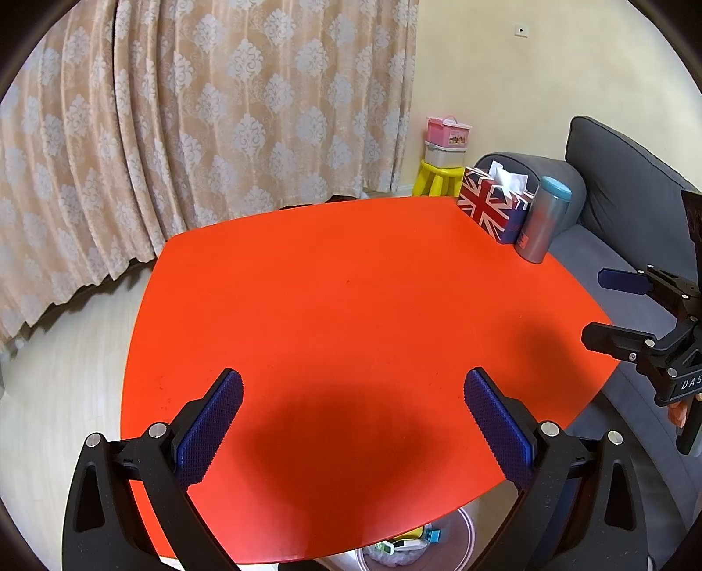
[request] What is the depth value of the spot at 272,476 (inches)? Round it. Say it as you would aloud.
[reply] seven inches
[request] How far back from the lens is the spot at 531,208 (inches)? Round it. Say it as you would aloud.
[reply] fifteen inches
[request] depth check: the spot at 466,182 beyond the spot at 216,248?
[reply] yes
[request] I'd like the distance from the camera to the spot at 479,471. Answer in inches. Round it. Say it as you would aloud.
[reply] seven inches
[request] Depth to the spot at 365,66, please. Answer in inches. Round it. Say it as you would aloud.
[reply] thirty-three inches
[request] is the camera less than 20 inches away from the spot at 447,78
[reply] no
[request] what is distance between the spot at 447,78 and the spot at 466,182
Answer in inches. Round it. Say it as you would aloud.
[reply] forty-six inches
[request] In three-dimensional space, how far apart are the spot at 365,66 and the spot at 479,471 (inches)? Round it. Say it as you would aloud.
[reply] fifty-two inches
